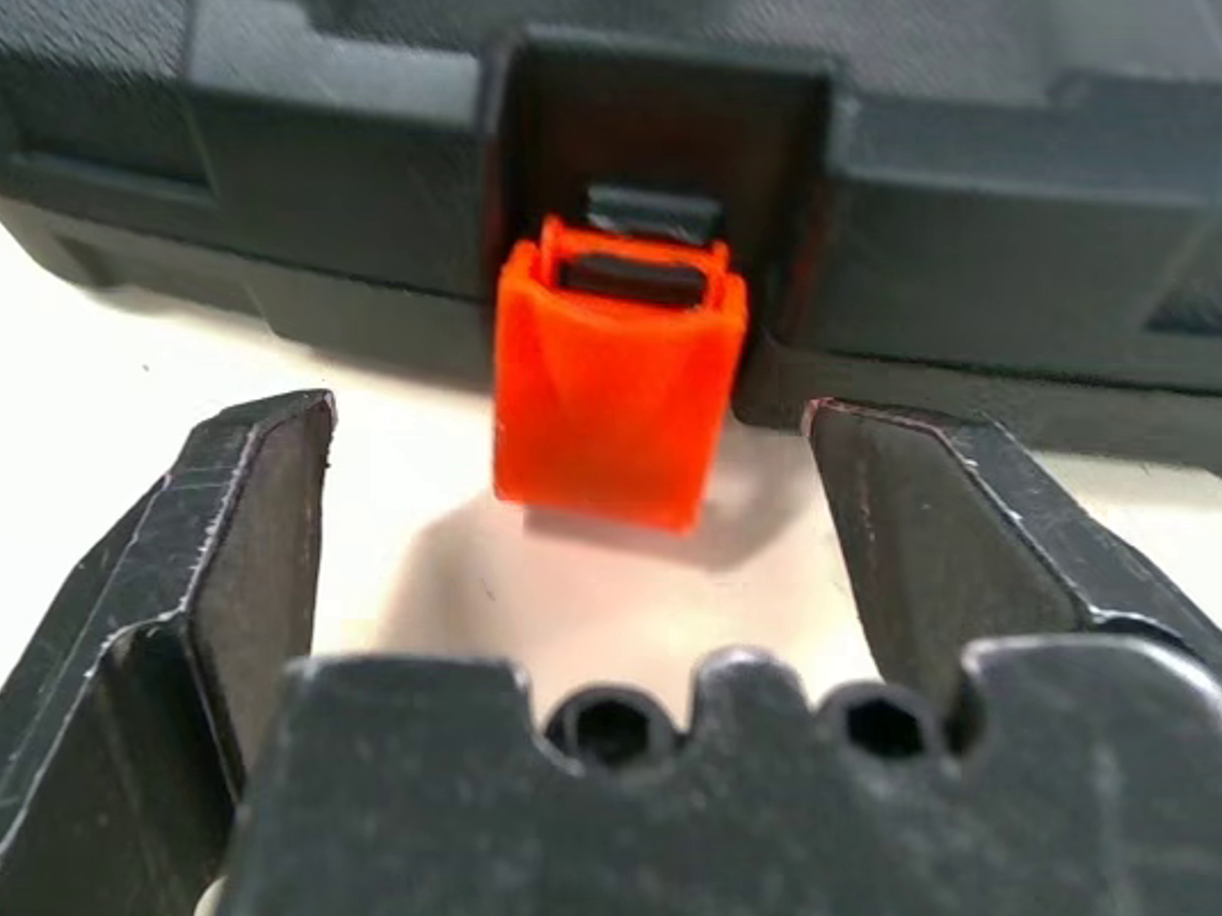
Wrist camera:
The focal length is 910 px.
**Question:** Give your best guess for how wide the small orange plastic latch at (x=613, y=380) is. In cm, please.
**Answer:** ~2.7 centimetres

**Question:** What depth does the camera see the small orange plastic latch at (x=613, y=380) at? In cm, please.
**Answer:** ~10.0 centimetres

